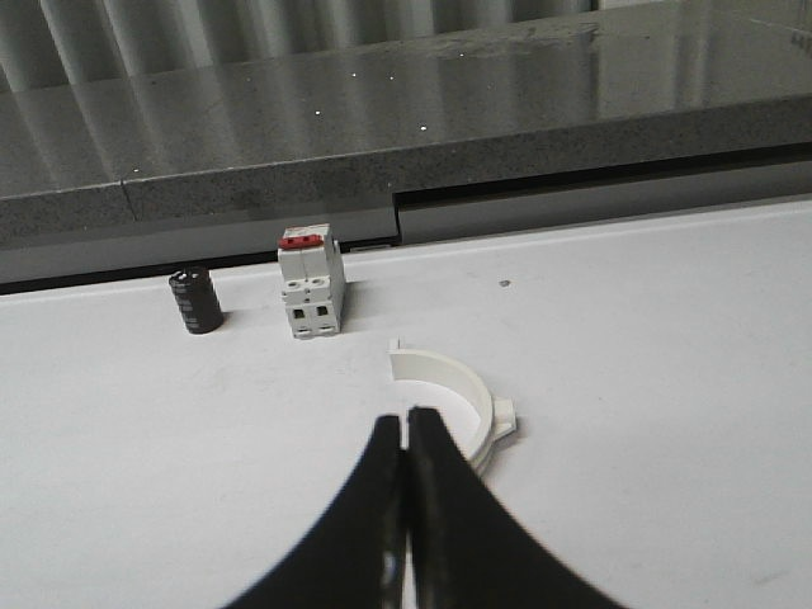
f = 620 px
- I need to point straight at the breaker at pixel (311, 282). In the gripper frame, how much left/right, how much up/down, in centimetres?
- Left 7.2 centimetres, then down 8.4 centimetres.
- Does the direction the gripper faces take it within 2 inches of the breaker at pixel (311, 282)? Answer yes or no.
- No.
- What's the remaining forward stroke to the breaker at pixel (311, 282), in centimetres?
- 33.1 centimetres.
